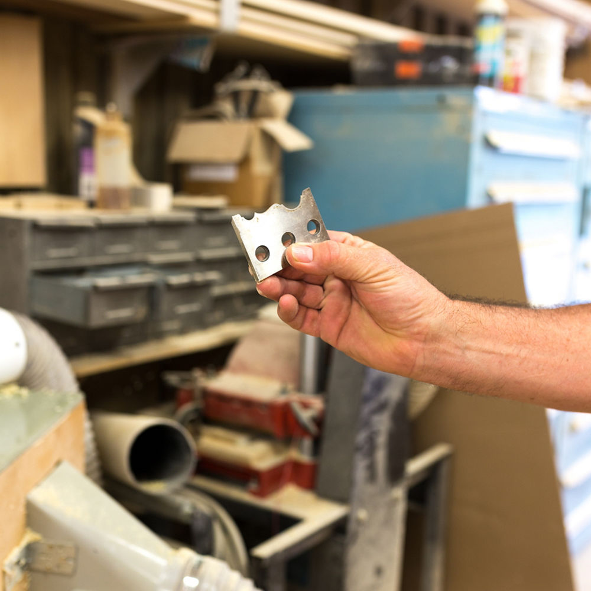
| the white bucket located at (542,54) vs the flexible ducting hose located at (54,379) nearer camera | the flexible ducting hose |
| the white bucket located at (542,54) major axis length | 0.26 m |
